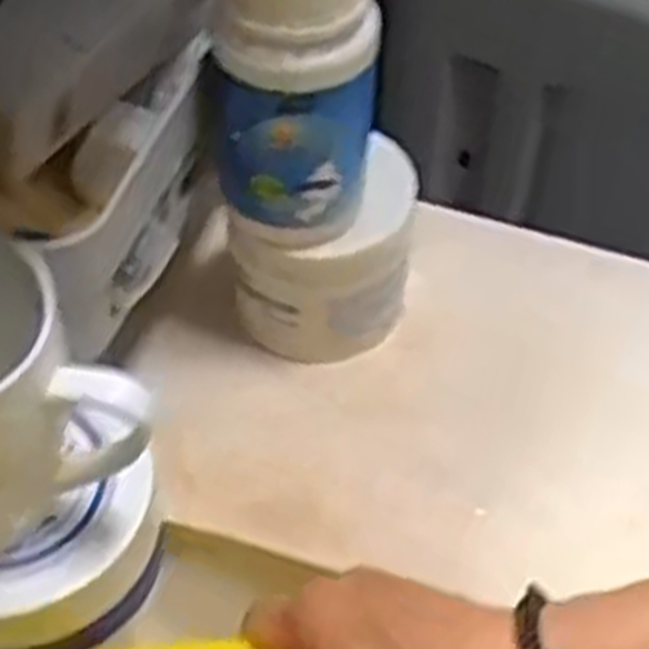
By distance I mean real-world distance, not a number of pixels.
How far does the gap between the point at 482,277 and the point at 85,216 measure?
0.195 meters

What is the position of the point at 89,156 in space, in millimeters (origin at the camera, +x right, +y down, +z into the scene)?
(-93, -66, 493)

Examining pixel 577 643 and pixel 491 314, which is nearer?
pixel 577 643

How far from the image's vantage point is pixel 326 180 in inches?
19.46

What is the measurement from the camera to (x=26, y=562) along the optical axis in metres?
0.437

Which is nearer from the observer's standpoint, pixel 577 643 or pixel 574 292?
pixel 577 643

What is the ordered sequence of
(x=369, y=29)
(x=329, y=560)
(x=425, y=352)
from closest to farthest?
(x=369, y=29)
(x=329, y=560)
(x=425, y=352)

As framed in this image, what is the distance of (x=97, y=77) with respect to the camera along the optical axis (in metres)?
0.548

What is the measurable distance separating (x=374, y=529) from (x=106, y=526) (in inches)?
5.23

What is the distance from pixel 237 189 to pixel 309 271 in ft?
0.153

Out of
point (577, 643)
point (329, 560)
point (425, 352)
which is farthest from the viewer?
point (425, 352)

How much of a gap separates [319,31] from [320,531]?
0.209m

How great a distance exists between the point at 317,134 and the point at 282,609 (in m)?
0.180

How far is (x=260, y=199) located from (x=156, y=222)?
5.4 cm

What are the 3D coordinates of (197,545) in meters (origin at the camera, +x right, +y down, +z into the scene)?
(-0.055, 0.095, 0.522)

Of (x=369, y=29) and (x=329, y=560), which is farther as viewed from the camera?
(x=329, y=560)

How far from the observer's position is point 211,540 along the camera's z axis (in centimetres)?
51.9

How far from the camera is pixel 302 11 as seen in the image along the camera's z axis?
0.444m

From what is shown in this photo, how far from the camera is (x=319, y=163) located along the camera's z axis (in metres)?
0.484

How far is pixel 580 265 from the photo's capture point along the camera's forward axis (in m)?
0.602

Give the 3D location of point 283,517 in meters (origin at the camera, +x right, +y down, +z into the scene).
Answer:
(-0.018, 0.084, 0.529)

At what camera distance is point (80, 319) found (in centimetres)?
46.7

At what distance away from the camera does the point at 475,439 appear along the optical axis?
1.802 feet
